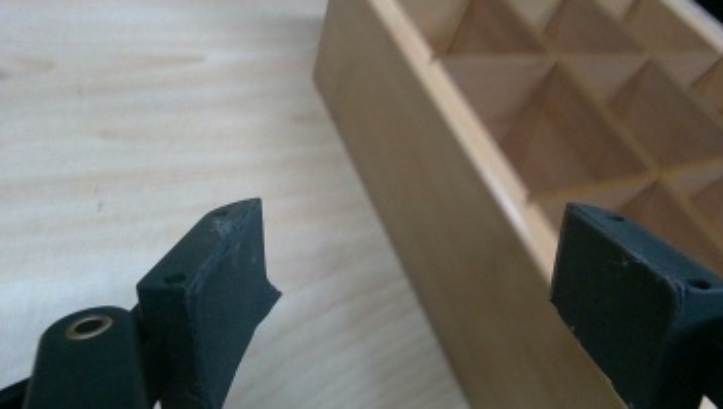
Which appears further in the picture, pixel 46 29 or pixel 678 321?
pixel 46 29

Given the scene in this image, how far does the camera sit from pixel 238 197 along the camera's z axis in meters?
0.205

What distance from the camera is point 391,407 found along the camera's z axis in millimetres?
165

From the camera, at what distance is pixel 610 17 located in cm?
24.8

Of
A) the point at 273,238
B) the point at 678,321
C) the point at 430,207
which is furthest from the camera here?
the point at 273,238

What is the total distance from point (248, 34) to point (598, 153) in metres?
0.207

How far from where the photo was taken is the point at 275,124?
0.237 m

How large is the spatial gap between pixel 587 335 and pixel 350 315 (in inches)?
4.38

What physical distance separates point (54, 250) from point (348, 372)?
121mm

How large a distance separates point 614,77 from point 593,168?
0.231 ft

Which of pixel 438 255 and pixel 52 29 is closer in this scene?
pixel 438 255

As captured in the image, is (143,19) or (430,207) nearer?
(430,207)

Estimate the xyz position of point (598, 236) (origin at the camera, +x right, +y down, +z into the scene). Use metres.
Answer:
(0.044, 0.006, 0.082)

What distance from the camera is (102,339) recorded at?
0.062m

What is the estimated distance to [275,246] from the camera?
0.638 feet

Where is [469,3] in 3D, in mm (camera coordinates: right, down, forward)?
(59, -110, 246)

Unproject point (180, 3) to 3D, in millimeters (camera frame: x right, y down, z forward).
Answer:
(-110, -123, 278)

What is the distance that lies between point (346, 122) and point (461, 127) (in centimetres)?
9.0

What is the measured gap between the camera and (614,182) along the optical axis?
0.161 meters

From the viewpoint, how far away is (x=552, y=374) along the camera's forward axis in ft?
0.423

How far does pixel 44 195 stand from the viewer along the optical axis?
18.3 centimetres

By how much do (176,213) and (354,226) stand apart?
0.255 ft

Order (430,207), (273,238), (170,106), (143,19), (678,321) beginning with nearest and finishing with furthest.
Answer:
(678,321)
(430,207)
(273,238)
(170,106)
(143,19)
